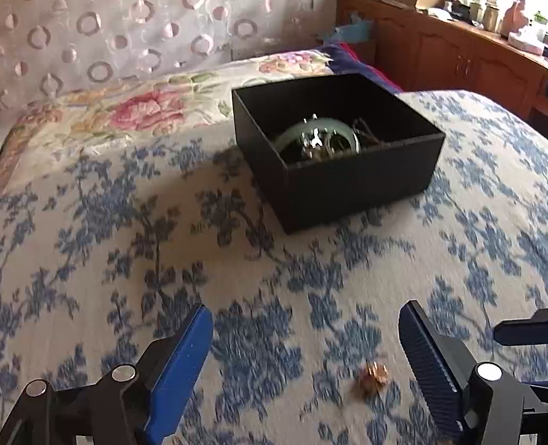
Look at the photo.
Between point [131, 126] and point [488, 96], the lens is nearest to point [131, 126].
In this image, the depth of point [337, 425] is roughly 135 mm.
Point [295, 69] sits 1210 mm from the camera.
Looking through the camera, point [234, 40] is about 1855 mm away.
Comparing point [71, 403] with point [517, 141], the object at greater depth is point [517, 141].
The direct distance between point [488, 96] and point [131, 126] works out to 1432 mm.
